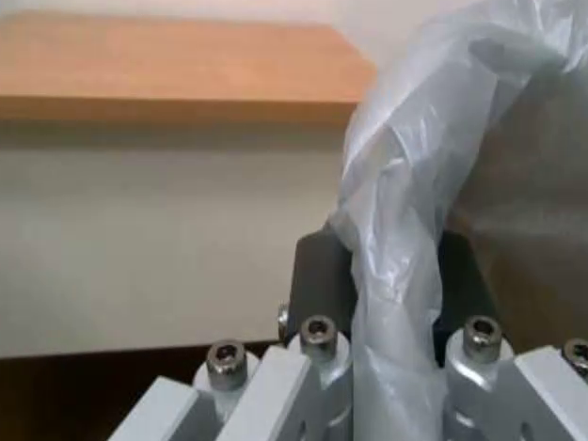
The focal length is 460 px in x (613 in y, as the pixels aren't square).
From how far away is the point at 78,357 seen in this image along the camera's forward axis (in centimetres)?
69.9

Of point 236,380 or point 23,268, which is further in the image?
point 23,268

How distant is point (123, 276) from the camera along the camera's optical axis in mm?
352

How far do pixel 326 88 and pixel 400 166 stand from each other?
23.6 cm

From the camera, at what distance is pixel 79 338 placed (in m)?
0.365

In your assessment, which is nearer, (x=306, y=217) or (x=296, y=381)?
(x=296, y=381)

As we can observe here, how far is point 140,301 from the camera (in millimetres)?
360

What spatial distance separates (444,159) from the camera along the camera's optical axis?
0.100m

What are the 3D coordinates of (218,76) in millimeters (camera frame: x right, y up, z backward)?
(-56, 82, -353)

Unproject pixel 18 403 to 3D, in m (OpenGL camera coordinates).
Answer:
(-0.309, -0.155, -0.542)

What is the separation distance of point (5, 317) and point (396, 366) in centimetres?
34.9

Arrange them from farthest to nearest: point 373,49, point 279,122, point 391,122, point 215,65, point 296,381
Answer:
point 373,49 → point 215,65 → point 279,122 → point 391,122 → point 296,381

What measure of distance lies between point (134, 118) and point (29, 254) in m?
0.116

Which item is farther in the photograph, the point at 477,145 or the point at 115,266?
the point at 115,266

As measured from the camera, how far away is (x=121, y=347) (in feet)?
1.217

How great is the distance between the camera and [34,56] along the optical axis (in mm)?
382

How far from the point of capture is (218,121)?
0.303m

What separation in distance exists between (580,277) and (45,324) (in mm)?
356

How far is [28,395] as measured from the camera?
1.861ft

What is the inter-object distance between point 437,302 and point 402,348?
0.042 ft

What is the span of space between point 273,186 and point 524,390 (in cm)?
27.2

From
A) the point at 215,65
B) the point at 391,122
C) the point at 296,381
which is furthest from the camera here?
the point at 215,65

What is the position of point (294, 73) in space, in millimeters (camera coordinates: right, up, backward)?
(2, 89, -370)
